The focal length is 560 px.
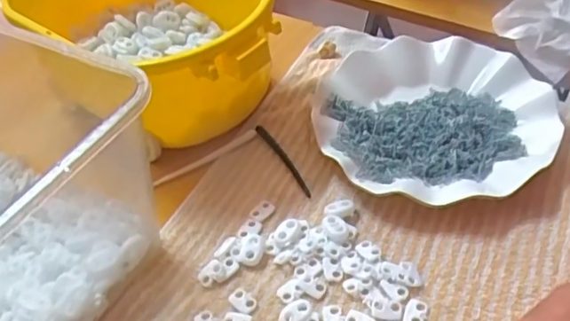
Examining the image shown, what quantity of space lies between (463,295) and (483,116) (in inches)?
6.14

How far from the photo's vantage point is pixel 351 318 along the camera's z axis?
0.34 m

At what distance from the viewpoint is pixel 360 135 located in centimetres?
42.7

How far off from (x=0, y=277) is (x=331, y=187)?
23.3 centimetres

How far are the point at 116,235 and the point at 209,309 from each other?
7.8 cm

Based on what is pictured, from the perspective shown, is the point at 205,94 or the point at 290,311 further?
the point at 205,94

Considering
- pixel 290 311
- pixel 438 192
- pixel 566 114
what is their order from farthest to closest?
pixel 566 114, pixel 438 192, pixel 290 311

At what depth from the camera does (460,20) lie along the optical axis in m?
0.57

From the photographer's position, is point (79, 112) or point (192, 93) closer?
point (192, 93)

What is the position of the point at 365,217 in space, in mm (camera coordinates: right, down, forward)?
(57, 41, 395)

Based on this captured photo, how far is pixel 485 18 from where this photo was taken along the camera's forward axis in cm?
57.3

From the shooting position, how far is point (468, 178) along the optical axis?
15.48 inches

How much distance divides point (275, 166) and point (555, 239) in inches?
8.02

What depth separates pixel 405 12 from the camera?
593mm

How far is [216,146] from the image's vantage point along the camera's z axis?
1.500 feet

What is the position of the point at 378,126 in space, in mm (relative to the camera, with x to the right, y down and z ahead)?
(74, -27, 438)

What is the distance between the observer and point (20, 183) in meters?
0.42

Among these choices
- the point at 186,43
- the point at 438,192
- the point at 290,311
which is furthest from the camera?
the point at 186,43

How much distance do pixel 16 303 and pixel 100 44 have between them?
25.8 centimetres

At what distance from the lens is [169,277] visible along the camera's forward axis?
0.38 m

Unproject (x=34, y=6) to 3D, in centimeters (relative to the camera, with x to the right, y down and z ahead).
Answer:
(-22.3, -13.7, 49.5)

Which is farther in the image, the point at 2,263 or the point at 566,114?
the point at 566,114

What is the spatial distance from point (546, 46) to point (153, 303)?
0.41 m
